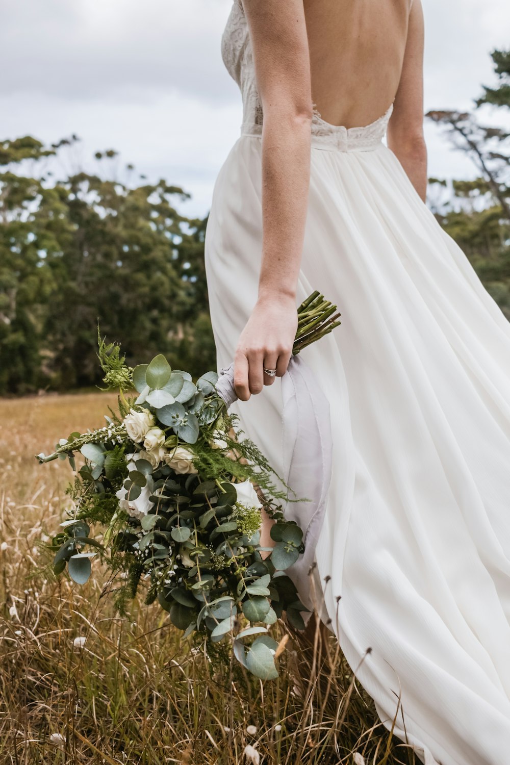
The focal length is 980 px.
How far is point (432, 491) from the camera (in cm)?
132.4
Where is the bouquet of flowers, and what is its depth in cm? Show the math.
Location: (184, 503)
Opposite edges: (117, 344), (252, 671)
Size in pixels = √((252 - 117)² + (671 - 344)²) = 354 px
Actual size ≈ 45.4 cm
Distance = focal length · actual size / size in pixels = 980 · 45.4 / 354 = 125.7 cm
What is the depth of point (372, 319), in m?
1.408
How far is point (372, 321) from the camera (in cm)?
140.7
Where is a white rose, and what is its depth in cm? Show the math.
Location: (140, 500)
Opposite edges: (136, 517), (137, 454)
Size in pixels = √((137 - 136)² + (517 - 454)²) = 63 px
Actual size ≈ 7.9 cm
Distance = focal length · actual size / size in pixels = 980 · 7.9 / 63 = 122.9 cm
